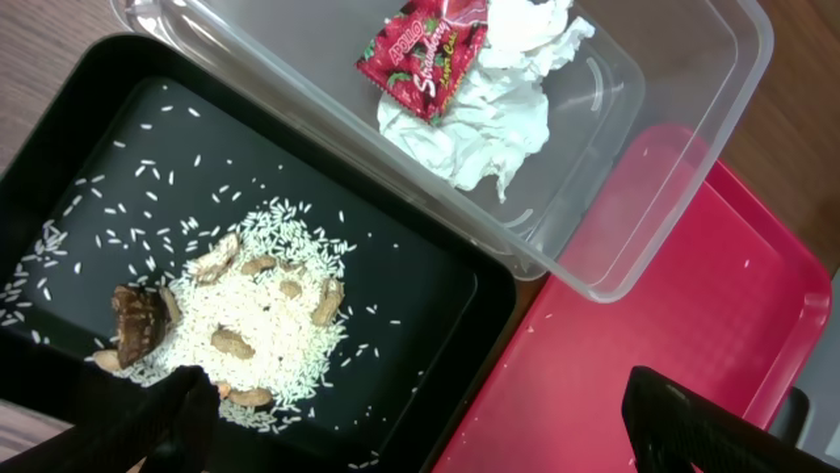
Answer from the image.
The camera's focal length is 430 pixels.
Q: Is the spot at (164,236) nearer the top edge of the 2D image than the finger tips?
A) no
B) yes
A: B
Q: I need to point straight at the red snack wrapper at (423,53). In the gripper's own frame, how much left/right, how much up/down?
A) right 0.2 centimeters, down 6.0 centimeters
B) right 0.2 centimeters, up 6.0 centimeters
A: B
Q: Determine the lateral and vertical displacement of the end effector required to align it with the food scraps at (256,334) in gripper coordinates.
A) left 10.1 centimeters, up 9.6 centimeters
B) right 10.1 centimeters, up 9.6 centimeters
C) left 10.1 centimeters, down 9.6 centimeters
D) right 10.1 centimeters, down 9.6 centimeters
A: C
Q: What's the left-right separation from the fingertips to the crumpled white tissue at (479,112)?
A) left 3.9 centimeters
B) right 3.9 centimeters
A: B
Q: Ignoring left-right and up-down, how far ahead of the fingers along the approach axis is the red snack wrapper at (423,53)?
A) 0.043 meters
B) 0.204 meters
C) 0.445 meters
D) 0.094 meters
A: B
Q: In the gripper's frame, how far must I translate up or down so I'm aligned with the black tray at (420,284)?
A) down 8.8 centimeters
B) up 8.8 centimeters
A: A
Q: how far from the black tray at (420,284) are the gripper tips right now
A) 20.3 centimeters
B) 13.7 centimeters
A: A
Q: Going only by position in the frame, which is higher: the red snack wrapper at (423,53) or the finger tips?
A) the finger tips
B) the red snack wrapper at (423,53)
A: B
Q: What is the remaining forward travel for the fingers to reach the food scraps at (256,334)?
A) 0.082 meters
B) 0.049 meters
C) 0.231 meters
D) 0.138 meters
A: D
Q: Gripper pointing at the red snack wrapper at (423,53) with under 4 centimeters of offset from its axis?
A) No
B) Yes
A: A
